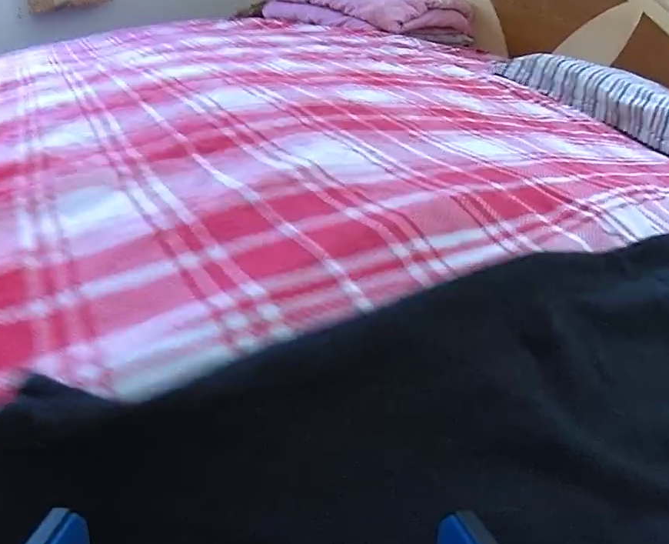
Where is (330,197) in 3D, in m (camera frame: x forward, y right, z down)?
(0.277, -0.002, -0.044)

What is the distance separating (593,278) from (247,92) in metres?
0.381

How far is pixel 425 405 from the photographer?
0.486ft

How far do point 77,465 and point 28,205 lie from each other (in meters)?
0.206

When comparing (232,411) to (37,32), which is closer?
(232,411)

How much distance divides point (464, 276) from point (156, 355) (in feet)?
0.418

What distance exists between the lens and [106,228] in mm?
231

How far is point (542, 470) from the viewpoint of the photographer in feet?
0.450

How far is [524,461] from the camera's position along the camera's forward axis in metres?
0.139

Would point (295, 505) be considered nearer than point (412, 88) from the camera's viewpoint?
Yes

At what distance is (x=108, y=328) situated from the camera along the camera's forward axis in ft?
0.555

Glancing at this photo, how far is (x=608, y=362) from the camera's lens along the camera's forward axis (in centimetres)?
18.3

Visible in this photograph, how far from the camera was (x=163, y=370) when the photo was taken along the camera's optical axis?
6.09 inches

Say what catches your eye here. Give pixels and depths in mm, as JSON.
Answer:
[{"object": "red-and-white plaid bedspread", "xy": [198, 205], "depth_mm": 257}]

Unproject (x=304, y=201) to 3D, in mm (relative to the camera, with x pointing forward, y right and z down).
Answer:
(270, -16, -41)

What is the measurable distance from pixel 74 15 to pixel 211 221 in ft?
6.926

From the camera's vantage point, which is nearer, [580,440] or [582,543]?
[582,543]

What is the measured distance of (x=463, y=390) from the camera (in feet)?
0.509
